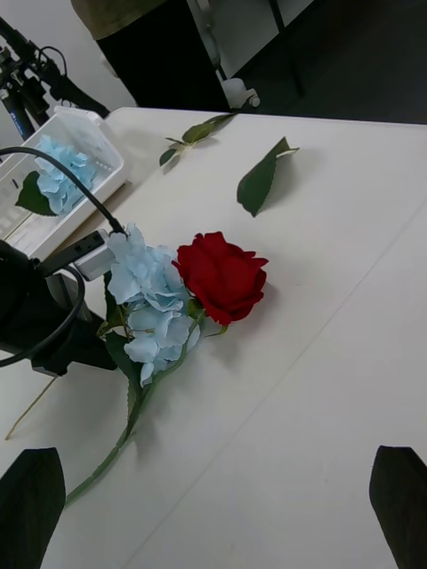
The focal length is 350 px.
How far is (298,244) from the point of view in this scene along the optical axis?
0.352 m

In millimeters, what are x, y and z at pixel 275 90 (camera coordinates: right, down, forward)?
(408, -1207, 2140)

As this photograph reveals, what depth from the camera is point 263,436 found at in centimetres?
26.1

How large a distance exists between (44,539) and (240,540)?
0.610ft

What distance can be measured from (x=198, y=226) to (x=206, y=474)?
29.1 centimetres

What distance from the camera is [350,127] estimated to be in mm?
417

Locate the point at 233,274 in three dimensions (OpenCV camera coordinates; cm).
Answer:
(2.1, -1.0, 30.2)

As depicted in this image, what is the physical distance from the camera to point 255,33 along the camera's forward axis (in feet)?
7.925

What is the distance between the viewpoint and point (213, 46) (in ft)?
5.646

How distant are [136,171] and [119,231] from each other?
14.14 inches

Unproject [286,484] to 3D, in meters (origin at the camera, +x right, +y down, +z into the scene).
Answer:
(0.052, 0.135, 0.235)

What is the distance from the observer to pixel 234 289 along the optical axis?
307 mm

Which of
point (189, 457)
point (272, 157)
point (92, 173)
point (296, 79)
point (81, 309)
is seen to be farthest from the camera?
point (296, 79)

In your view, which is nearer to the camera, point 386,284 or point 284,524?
point 284,524

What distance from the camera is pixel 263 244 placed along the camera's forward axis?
1.237 feet

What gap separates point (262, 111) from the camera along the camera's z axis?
205.9 centimetres

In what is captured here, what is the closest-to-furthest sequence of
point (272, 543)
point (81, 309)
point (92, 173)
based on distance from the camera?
point (272, 543) → point (81, 309) → point (92, 173)

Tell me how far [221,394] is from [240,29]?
275.6cm

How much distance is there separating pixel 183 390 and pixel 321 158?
1.002 feet

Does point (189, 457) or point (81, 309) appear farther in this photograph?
point (81, 309)

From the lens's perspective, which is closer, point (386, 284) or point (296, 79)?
point (386, 284)

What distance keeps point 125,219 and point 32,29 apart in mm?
1942

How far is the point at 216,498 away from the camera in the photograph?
0.252 metres
